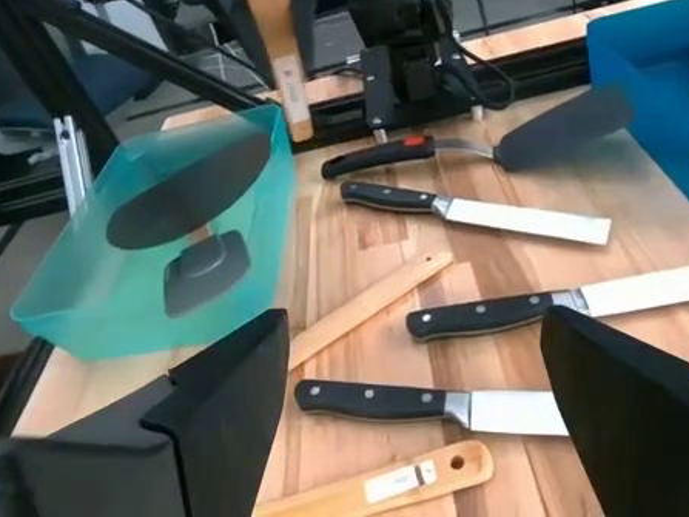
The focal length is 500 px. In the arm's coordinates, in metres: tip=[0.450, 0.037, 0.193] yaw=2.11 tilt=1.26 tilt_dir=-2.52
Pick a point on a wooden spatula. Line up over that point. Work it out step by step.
Wooden spatula: at (367, 491)
Spot straight below the gripper: below the image
Error right in the image ≈ -0.066 m
Error up in the image ≈ 0.053 m
Image right, in the arm's axes = (cos(yaw), sin(yaw)) = (cos(2.11), sin(2.11)) = (-0.513, 0.858)
Image up, in the arm's axes = (-sin(yaw), cos(yaw)) = (-0.858, -0.513)
Move = error right · image right + error up · image up = -0.066 · (-0.513, 0.858) + 0.053 · (-0.858, -0.513) = (-0.012, -0.084) m
Goal = tip + move = (0.450, 0.037) + (-0.012, -0.084) = (0.438, -0.047) m
Length of the move = √((-0.012)² + (-0.084)²) = 0.085 m
Lined up before moving (within 0.02 m)? 0.085 ≥ 0.02, so no
